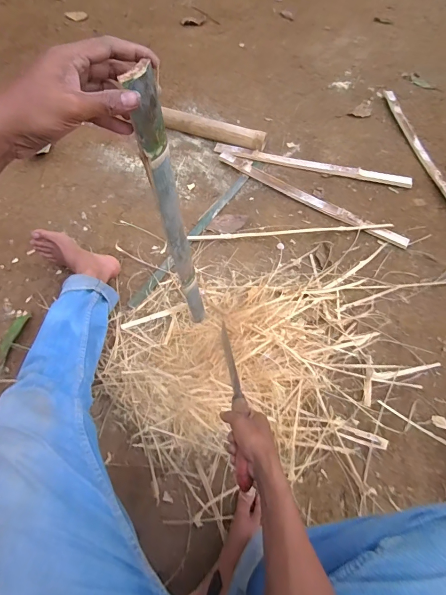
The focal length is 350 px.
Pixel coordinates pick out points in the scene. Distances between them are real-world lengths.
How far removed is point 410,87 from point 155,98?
1.50 m

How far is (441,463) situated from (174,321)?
2.132ft

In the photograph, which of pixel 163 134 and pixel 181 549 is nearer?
pixel 163 134

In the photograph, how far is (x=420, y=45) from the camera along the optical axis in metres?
1.52

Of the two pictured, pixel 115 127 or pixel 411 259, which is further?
pixel 411 259

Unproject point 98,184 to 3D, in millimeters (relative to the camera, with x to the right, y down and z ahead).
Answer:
(-405, -374, 1107)

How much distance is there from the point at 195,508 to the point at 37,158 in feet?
3.75

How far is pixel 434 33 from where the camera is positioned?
1.57 meters

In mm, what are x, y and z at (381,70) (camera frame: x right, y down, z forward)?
(696, -1000, 1415)

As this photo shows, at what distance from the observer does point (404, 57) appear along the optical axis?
4.799 ft

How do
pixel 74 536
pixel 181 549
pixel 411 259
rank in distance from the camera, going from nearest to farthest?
pixel 74 536 → pixel 181 549 → pixel 411 259

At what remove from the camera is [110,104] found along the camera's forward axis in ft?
0.96

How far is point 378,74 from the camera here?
1394mm

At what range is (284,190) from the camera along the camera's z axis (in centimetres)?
110.2

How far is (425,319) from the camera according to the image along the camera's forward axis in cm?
92.2

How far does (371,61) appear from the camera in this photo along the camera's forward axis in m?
1.44

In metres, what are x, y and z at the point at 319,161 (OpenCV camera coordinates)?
(0.339, -0.485, 1.181)

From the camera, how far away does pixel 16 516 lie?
1.765ft

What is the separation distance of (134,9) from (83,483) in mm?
2033

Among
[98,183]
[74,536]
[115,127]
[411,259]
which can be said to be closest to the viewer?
[115,127]

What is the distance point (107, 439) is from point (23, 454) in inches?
9.65

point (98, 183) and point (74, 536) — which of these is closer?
point (74, 536)

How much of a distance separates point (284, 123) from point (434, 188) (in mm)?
571
